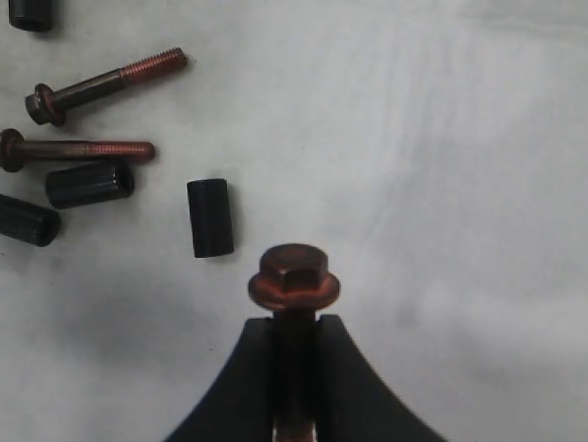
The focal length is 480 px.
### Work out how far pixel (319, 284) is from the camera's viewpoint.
9.4 cm

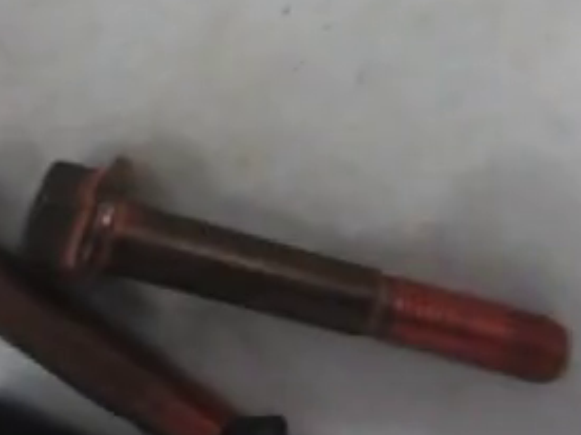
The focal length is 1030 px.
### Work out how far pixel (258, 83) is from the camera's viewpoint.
13.6 cm

